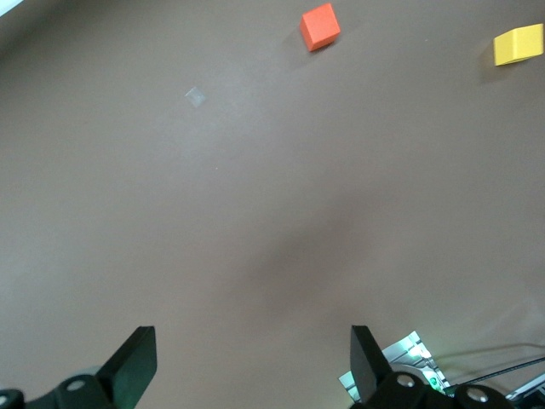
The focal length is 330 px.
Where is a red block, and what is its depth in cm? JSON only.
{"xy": [318, 25], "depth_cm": 53.5}
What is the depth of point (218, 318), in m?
0.675
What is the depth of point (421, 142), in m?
0.628
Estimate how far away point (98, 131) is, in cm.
59.2
